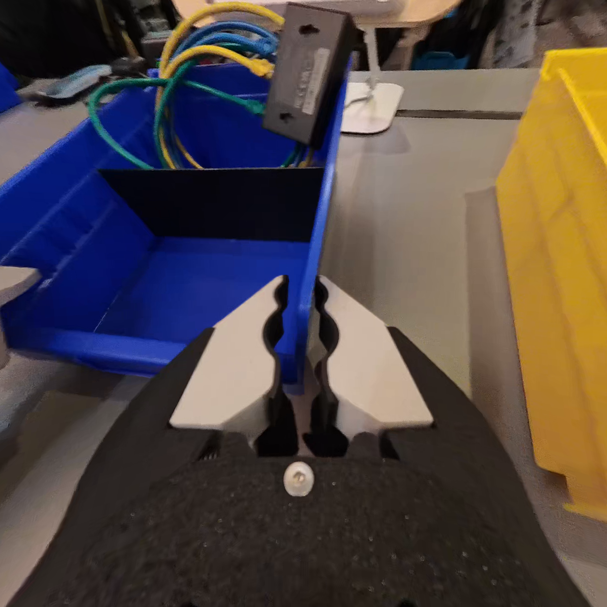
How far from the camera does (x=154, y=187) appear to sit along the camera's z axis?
8.64 inches

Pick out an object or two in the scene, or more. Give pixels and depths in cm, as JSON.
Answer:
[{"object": "switch", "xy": [305, 75], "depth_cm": 19.5}, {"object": "yellow bin", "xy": [558, 262], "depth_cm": 14.5}]

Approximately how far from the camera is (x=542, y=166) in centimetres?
17.8

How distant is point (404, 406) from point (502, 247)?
234 millimetres

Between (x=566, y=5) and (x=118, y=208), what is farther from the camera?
(x=566, y=5)

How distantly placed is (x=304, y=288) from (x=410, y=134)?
0.35 metres

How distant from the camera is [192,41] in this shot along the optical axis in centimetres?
24.3

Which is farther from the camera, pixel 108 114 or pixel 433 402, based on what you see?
pixel 108 114

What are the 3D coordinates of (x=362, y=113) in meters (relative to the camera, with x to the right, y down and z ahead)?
(0.089, -0.284, 0.382)

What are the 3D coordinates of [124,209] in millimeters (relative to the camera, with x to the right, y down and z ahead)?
(-169, -89, 240)

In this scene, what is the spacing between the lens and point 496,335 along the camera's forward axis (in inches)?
7.29

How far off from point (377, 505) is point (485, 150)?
0.40m

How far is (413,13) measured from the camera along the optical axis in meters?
0.24

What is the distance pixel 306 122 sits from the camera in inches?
8.04

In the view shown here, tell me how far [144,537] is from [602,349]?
16.8cm

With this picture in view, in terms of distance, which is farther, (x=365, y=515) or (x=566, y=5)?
(x=566, y=5)

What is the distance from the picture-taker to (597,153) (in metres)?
0.13

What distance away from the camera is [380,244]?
24.4 cm
